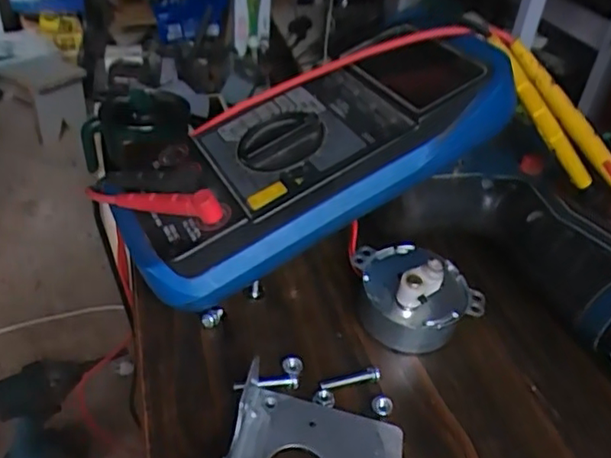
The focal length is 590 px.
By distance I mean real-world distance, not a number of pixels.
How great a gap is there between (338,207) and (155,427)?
0.118 meters

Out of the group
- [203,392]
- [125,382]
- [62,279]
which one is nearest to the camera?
[203,392]

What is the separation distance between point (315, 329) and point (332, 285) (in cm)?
3.1

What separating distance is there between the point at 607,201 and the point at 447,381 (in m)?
0.143

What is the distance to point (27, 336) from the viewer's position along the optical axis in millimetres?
1195

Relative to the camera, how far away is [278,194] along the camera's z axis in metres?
0.258

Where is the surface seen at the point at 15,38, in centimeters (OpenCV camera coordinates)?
(-104.0, -68.4, 211.2)

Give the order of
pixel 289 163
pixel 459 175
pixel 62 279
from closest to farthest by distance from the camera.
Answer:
pixel 289 163 < pixel 459 175 < pixel 62 279

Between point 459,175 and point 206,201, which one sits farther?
point 459,175

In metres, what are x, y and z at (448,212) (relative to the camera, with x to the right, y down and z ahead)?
(0.076, -0.009, 0.313)

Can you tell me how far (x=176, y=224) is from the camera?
258 millimetres

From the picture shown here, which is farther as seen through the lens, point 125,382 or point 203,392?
point 125,382

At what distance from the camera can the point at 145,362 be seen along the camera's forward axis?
246 millimetres

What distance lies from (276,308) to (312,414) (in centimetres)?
6.2

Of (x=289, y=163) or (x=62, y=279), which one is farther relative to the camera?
(x=62, y=279)

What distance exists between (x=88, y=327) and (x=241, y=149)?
1074mm

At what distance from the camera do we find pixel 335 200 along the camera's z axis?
0.863ft

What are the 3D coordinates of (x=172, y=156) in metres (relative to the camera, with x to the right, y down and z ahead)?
(-0.068, -0.037, 0.298)

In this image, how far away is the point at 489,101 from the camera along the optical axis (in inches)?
10.58

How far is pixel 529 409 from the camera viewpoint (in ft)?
0.816

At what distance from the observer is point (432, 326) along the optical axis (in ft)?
0.847

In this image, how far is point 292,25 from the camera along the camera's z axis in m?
1.668

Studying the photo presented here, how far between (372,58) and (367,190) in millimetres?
75
